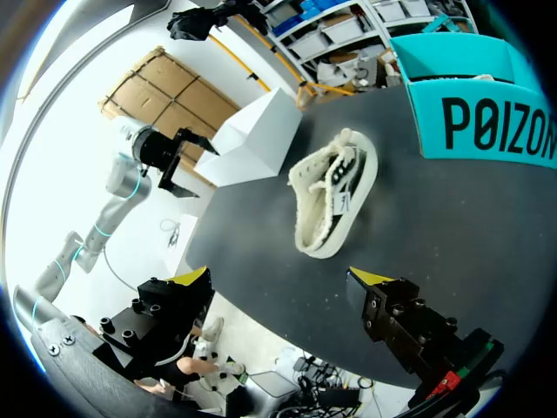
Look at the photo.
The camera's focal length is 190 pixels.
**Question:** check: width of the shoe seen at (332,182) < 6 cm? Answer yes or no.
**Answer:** No.

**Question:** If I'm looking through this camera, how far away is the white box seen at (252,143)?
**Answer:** 46.1 cm.

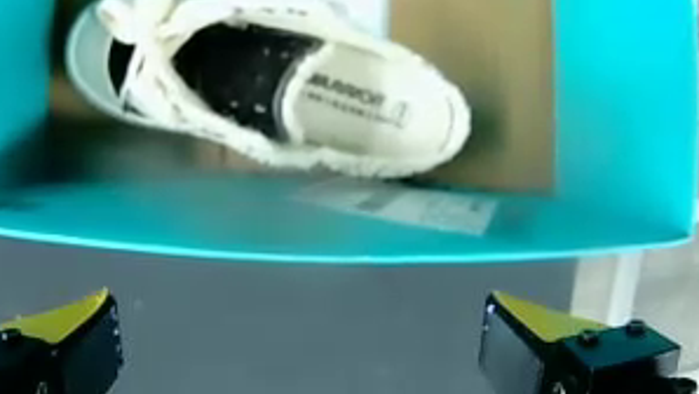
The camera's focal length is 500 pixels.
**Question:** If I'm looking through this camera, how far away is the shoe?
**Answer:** 26.0 cm.

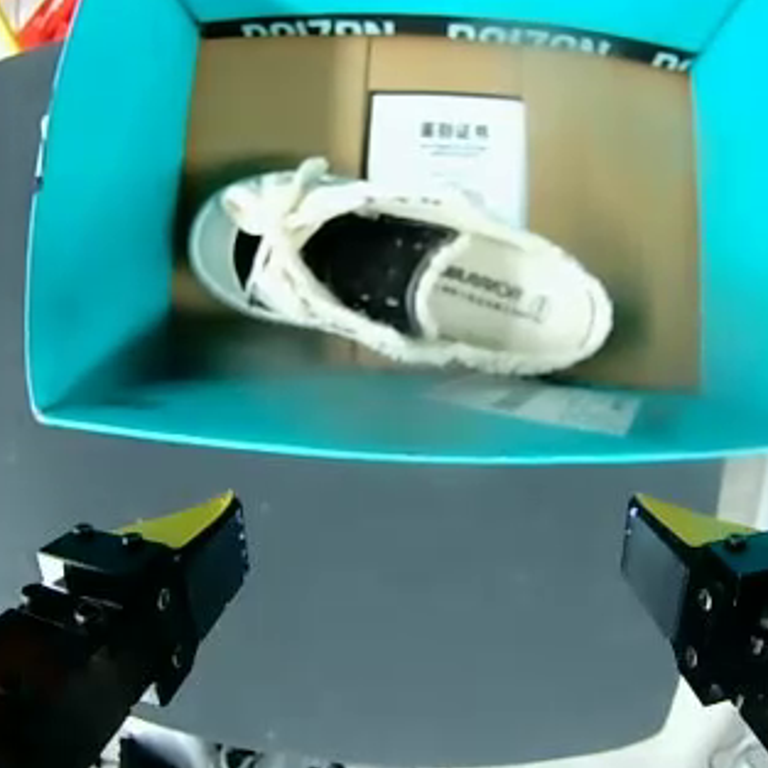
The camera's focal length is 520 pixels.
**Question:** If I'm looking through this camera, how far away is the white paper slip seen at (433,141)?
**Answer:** 34.4 cm.

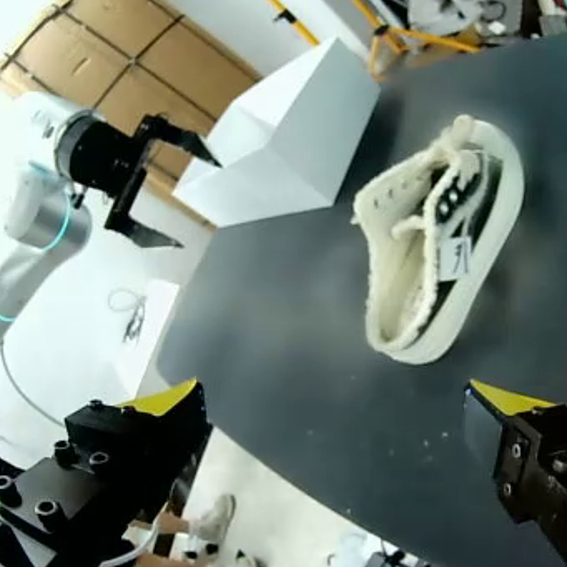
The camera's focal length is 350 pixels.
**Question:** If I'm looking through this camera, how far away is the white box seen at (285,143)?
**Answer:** 46.1 cm.

